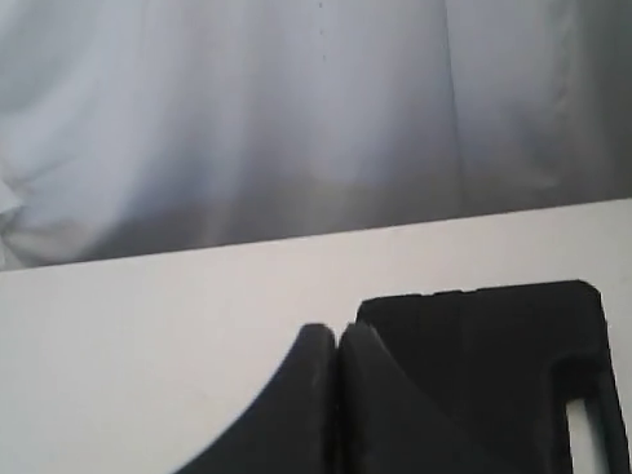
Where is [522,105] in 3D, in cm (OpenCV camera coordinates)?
(25.1, -16.0, 77.1)

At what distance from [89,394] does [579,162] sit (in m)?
0.648

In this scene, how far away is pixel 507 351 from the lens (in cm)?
51.6

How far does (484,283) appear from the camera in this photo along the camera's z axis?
0.653 meters

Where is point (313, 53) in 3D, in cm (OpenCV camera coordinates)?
(-0.3, -23.3, 80.8)

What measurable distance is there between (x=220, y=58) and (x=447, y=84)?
0.299 meters

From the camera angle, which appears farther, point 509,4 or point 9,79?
point 9,79

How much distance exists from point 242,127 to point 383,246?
290 millimetres

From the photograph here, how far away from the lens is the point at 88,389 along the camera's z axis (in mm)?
725

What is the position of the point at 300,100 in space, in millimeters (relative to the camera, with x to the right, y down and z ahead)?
(-21, -183, 851)

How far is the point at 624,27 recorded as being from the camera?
70.1 centimetres

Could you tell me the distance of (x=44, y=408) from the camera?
2.375 ft

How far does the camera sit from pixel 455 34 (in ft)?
2.425

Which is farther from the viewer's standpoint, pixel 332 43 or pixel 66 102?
pixel 66 102

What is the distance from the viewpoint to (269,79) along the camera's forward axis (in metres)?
0.844

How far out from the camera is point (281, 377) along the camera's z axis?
95 mm

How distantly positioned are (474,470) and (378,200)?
849mm

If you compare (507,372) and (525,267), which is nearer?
(507,372)

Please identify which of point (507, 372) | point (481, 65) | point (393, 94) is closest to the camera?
point (507, 372)

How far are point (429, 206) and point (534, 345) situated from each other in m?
0.402

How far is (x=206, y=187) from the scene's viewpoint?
3.197 ft

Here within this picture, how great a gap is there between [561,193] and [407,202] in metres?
0.203

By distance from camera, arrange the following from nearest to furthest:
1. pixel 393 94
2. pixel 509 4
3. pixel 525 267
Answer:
1. pixel 525 267
2. pixel 509 4
3. pixel 393 94
